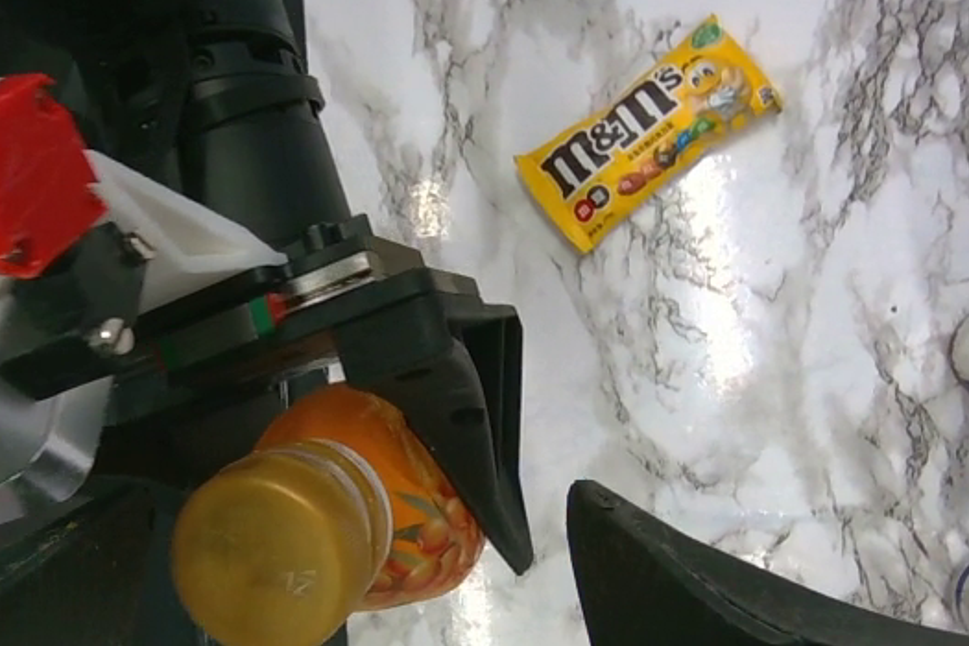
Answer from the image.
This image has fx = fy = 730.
**Suppose the planner flips the frame vertically. Which side, left or right, holds the orange-gold cap near (x=274, y=547)? Format: JSON**
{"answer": "left"}

**Should the camera pan left to bring the orange-gold cap near (x=274, y=547) to the centre of the shot? Format: JSON**
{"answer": "yes"}

